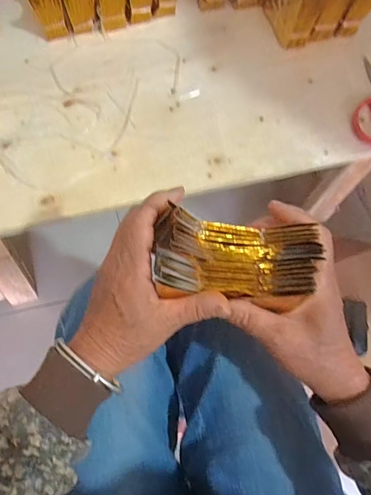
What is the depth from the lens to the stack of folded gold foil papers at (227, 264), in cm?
27.8
